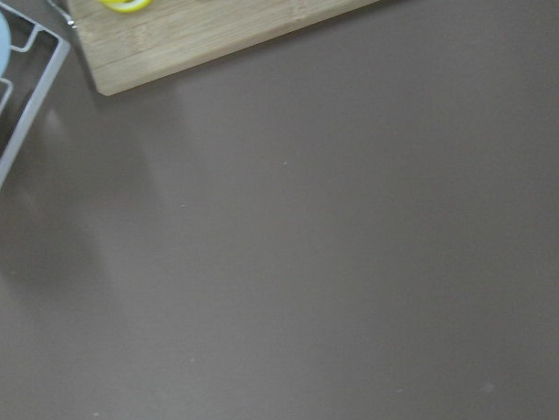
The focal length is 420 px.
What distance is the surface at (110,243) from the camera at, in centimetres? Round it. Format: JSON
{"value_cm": 39}
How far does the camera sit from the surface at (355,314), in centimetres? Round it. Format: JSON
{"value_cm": 38}
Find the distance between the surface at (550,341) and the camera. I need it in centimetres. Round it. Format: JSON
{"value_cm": 37}
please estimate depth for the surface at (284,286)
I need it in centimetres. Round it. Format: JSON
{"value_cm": 38}
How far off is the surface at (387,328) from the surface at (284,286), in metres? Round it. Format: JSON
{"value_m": 0.10}
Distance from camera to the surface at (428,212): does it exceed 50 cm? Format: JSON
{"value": false}
